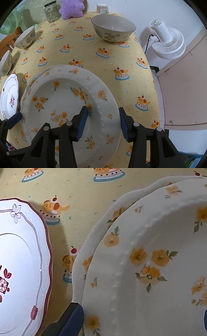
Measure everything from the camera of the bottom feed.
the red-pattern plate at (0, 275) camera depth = 185 millimeters
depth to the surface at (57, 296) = 169 millimeters
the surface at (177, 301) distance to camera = 129 millimeters
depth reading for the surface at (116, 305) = 119 millimeters
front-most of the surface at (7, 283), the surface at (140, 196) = The surface at (140, 196)
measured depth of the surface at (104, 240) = 136 millimeters
